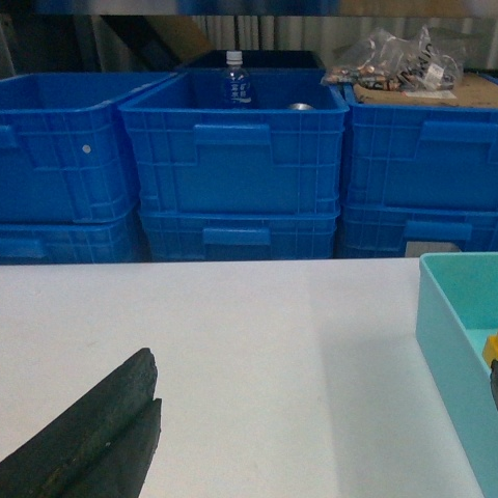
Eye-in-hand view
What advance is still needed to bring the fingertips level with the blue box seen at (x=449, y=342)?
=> 7.9 inches.
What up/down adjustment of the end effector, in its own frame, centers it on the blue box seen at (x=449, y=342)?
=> Down by 7.1 inches.
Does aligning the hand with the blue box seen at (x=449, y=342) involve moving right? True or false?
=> True.
